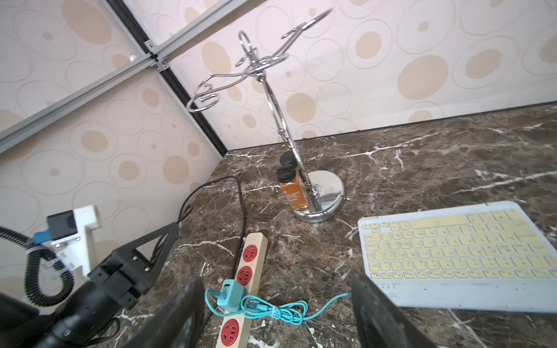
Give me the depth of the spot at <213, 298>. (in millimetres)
Measured from the camera, the spot at <213, 298> is 436 mm away.

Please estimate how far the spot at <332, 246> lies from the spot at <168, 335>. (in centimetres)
The spot at <332, 246> and the spot at <168, 335> sit about 38.1 cm from each other.

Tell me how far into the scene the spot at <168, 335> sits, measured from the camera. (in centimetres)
The z-distance from the camera to the spot at <168, 335> is 6.4 cm.

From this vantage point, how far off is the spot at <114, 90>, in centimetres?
Seen from the camera, the spot at <114, 90> lies at a depth of 59.6 cm.

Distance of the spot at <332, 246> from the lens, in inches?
The spot at <332, 246> is at a depth of 15.8 in.

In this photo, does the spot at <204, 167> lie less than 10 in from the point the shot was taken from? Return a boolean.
False

